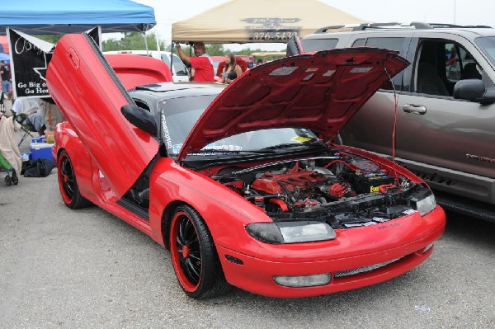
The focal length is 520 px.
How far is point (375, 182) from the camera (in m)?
4.09
